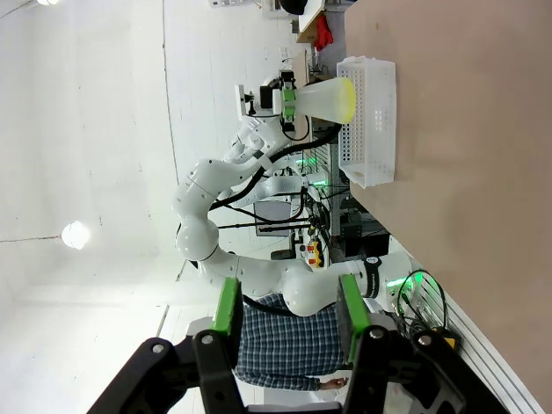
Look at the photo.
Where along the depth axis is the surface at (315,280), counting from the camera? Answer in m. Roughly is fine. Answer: Approx. 0.83m
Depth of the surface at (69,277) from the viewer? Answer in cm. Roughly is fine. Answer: Approx. 408cm
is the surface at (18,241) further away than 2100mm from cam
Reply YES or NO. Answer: YES
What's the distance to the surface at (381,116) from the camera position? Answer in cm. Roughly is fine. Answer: Approx. 64cm
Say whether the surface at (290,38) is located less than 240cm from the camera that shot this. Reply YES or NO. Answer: NO
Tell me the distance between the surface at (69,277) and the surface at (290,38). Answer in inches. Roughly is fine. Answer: Approx. 189in
